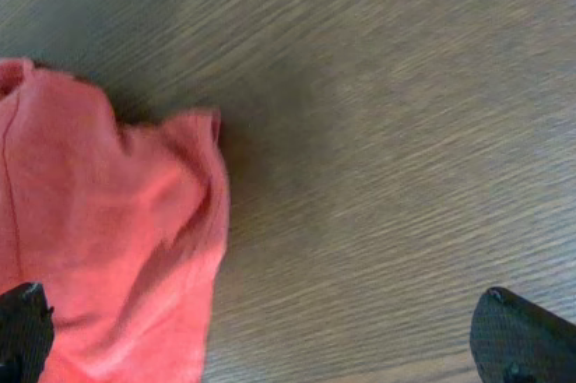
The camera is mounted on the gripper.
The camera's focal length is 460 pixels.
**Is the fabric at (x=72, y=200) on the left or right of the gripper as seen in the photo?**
left

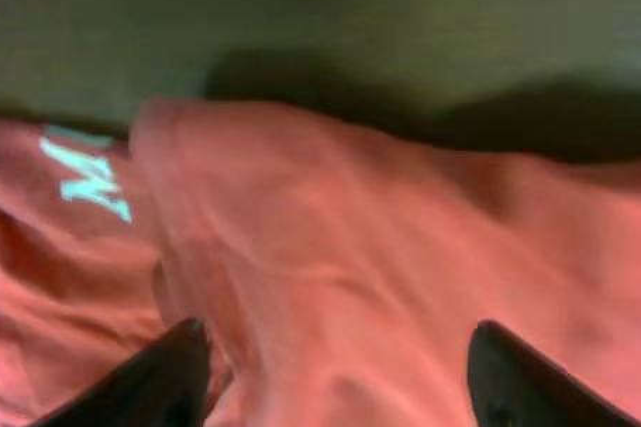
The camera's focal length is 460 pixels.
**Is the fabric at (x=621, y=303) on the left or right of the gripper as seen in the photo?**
right

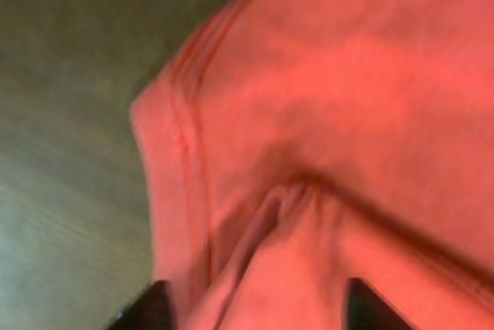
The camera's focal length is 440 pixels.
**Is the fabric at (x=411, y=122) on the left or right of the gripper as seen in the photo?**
right

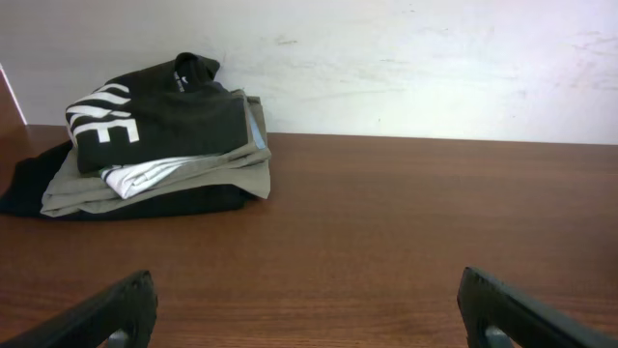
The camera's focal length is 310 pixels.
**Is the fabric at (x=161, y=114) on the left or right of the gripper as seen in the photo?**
left

